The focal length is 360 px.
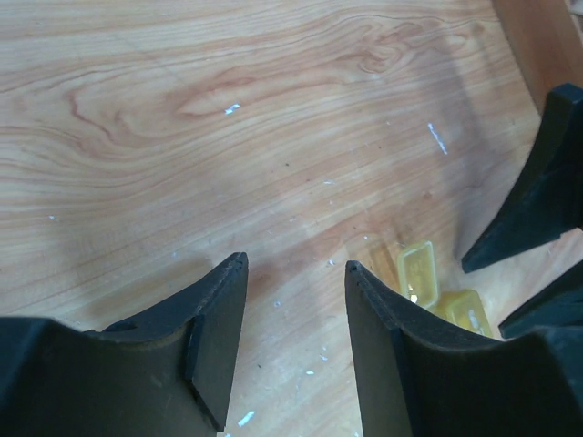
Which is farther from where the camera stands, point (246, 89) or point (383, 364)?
point (246, 89)

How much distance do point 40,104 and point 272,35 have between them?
12.4 centimetres

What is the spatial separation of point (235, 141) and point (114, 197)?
64mm

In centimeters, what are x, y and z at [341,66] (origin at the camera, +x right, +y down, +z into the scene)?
(2.8, -9.8, 22.5)

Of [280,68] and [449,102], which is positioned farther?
[449,102]

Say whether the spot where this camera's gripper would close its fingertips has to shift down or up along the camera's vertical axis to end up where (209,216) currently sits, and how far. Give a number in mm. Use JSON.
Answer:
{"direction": "up", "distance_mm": 21}

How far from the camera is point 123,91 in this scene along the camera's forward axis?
0.524ft

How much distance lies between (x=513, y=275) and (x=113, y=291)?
28.1cm

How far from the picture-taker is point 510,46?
13.07 inches

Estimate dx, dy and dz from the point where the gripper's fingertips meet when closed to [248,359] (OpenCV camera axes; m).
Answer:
(-0.023, 0.047, 0.019)

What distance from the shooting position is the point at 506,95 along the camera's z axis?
31.4 centimetres

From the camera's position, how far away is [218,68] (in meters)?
0.184

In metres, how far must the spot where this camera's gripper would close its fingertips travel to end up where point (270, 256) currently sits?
0.035

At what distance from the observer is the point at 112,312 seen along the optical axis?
145mm

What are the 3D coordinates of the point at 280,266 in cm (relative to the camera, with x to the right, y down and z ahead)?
(-0.9, 2.3, 18.4)

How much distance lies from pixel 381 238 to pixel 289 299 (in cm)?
7.3

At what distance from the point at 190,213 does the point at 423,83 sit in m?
0.198

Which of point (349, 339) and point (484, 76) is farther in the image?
point (484, 76)

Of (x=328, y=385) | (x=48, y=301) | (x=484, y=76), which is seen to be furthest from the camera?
(x=484, y=76)

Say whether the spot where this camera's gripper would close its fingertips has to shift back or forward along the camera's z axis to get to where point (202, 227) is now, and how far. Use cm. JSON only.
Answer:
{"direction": "forward", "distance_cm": 1.9}

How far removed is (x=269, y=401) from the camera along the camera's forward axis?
6.71 inches

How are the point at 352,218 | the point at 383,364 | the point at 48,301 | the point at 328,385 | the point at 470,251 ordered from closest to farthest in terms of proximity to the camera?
the point at 383,364 → the point at 48,301 → the point at 328,385 → the point at 352,218 → the point at 470,251

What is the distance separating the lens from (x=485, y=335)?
215 millimetres

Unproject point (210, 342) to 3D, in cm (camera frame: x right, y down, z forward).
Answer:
(-2.2, 3.2, 9.3)

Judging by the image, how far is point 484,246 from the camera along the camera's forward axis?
0.744ft

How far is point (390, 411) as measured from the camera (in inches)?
2.94

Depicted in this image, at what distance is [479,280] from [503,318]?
0.120 ft
